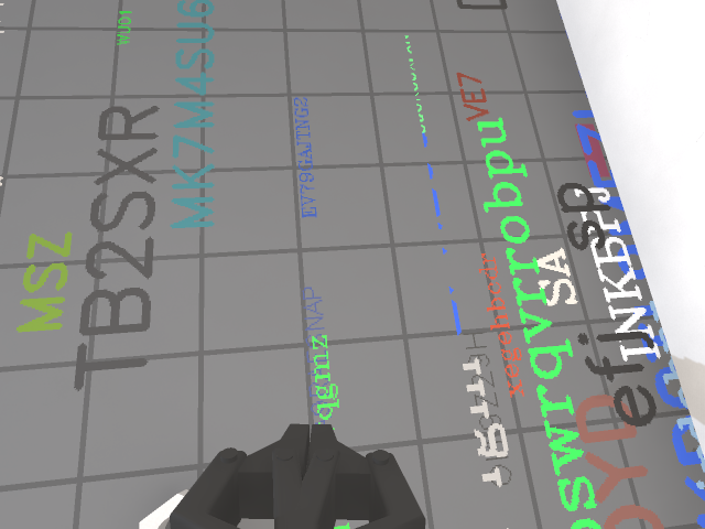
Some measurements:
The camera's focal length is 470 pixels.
- I want to know how far point <183, 455> is from the camera. No need to be exact. Write numbers in words.
- seven inches
- For my depth test, please say which of point <433, 31> and point <530, 316> is the farther object.
- point <433, 31>
- From the camera, how far is point <262, 445>? No need to be exact. Write numbers in words.
- seven inches
